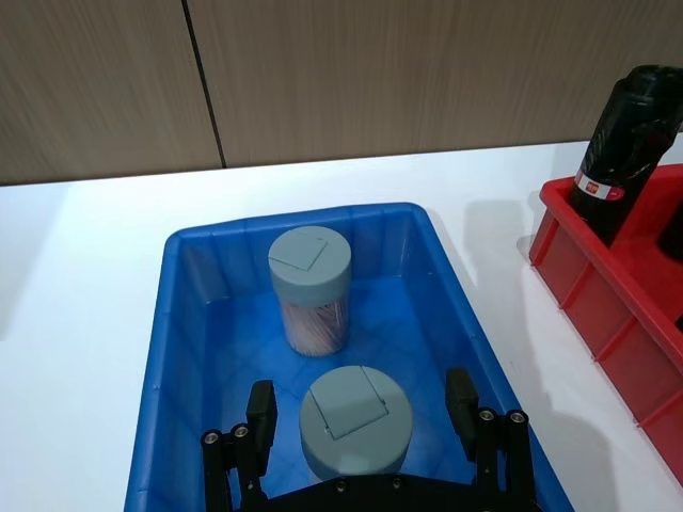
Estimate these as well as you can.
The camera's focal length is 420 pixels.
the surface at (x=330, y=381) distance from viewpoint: 193 millimetres
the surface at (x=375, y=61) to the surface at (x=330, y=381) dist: 328 millimetres
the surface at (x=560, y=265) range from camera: 323 millimetres
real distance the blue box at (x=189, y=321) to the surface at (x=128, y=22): 268 millimetres
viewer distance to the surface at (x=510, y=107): 463 millimetres
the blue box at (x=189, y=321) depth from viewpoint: 271 millimetres
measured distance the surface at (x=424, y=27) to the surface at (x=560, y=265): 249 millimetres
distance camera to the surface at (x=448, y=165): 471 millimetres
